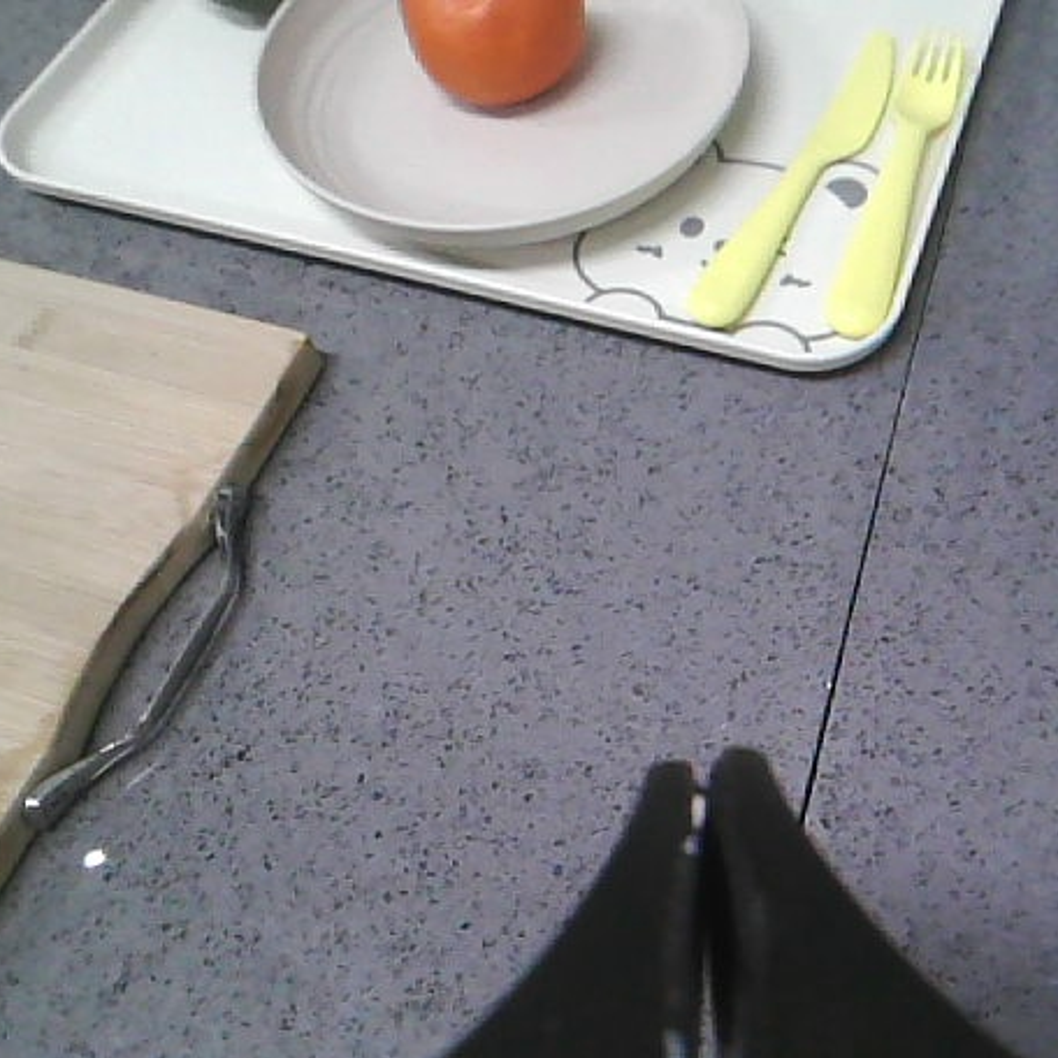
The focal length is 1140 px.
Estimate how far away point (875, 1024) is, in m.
0.069
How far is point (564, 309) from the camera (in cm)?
41.4
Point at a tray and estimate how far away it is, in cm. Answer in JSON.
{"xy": [140, 121], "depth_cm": 48.6}
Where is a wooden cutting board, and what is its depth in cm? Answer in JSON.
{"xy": [114, 404], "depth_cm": 39.4}
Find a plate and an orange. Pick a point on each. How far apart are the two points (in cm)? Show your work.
Plate: at (423, 168), depth ≈ 46.5 cm
Orange: at (497, 52), depth ≈ 44.0 cm
Gap in the image plane ≈ 5.0 cm
Depth gap = 46.5 − 44.0 = 2.5 cm
Distance = √(gap in the image plane² + depth gap²) = √(5.0² + 2.5²) = 5.6 cm
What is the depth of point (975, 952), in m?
0.306
